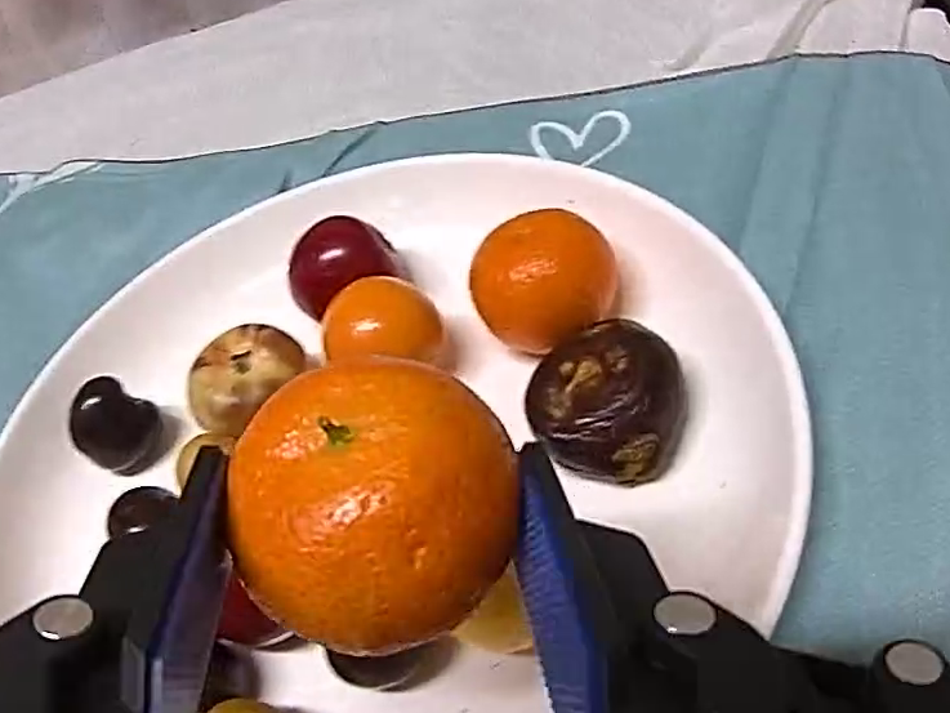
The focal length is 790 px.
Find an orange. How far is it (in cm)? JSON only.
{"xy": [377, 473], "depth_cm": 9.9}
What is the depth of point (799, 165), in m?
0.246
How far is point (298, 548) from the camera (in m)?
0.098
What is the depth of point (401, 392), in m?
0.108
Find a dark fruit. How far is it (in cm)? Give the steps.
Pixel: (606, 404)
Edge pixels: (582, 473), (633, 321)
Size in the image = sqrt((633 - 582)**2 + (473 - 321)**2) = 160 px
Physical size ~ 4.3 cm
Depth = focal length * physical size / size in the image = 790 * 4.3 / 160 = 21.2 cm
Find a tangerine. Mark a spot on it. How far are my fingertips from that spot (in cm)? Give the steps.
Where the fingertips would meet: at (385, 485), depth ~ 12.9 cm
Tangerine: at (377, 316), depth ~ 24.0 cm
Ahead = object depth - fingertip depth = 24.0 - 12.9 = 11.1 cm
Right of the fingertips ~ -0.2 cm
Down from the fingertips ~ -2.2 cm
Straight-line distance = sqrt(ahead**2 + right**2 + down**2) = sqrt(11.1**2 + (-0.2)**2 + (-2.2)**2) = 11.3 cm
